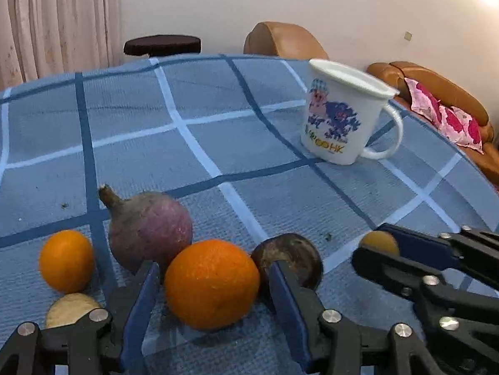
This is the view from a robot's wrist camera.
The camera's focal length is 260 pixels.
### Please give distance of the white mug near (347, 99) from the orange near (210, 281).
Approximately 20.5 cm.

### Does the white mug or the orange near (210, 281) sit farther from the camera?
The white mug.

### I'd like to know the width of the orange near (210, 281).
Approximately 4.5 cm.

